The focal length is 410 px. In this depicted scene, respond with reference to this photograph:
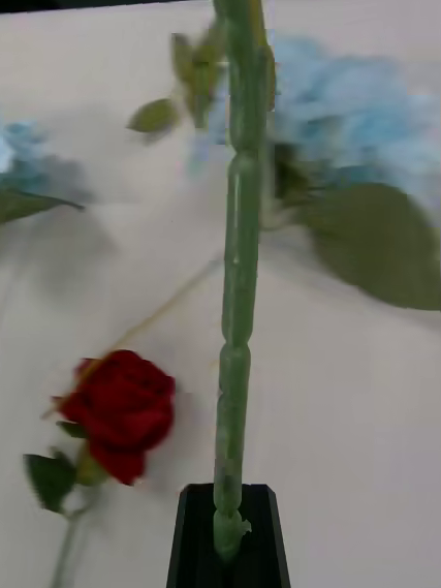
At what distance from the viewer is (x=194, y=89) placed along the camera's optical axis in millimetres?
367

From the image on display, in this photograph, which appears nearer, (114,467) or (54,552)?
(114,467)

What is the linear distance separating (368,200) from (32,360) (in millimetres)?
339

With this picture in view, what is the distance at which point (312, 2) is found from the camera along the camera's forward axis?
13.54 inches

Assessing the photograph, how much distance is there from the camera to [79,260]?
0.397 m

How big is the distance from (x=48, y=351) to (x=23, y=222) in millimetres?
151

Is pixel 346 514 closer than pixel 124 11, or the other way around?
pixel 346 514

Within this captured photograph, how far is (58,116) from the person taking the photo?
0.452 meters

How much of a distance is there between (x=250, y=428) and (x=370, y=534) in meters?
0.101

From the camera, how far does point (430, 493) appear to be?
245 mm

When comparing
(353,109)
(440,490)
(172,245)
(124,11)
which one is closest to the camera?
(353,109)

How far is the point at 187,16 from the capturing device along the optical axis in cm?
40.0

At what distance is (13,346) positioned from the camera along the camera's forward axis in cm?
41.3

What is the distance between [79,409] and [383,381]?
0.674ft

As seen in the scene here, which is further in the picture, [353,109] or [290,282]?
[290,282]

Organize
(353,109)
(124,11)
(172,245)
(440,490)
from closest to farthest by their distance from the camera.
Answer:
(353,109) < (440,490) < (172,245) < (124,11)

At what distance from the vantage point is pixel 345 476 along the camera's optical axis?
0.874 ft

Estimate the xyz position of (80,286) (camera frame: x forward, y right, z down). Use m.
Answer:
(0.390, -0.135, -0.007)

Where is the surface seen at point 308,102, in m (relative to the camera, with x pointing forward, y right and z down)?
(0.196, 0.043, -0.093)

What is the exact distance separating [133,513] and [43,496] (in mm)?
72

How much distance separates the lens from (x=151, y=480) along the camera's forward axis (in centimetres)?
32.3

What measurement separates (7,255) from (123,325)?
18.2 centimetres

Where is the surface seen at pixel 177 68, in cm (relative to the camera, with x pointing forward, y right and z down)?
(38.5, -4.1, -21.5)
